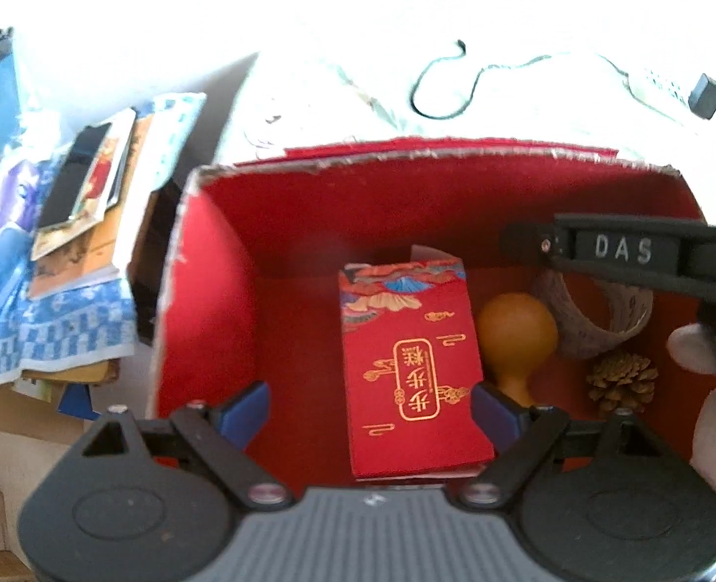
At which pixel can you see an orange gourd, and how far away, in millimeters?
(515, 337), 240 millimeters

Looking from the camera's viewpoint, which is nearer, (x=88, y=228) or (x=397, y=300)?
(x=397, y=300)

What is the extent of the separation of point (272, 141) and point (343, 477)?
0.380m

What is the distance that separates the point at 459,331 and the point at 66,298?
1.532 feet

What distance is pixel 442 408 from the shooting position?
22.6 cm

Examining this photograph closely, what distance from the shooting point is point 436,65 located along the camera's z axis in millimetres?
470

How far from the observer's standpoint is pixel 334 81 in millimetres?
466

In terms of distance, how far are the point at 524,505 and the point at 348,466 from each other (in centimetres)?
22.9

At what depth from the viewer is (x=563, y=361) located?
0.267 metres

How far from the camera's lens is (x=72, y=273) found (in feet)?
1.200

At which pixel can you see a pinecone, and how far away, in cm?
(621,375), 21.8 cm

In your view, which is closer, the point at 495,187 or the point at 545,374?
the point at 495,187

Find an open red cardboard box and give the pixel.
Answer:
(208, 285)

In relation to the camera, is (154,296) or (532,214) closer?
(532,214)

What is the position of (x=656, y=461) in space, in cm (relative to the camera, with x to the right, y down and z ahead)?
(6.5, 3.7, 5.3)

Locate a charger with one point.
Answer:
(707, 95)

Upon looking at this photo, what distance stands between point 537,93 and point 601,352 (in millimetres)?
396

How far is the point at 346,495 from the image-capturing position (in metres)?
0.059

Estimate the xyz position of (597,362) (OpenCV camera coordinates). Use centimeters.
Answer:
(19.9, 5.9, 25.4)

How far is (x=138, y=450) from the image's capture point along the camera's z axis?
0.069 m

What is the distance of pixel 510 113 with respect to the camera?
16.42 inches
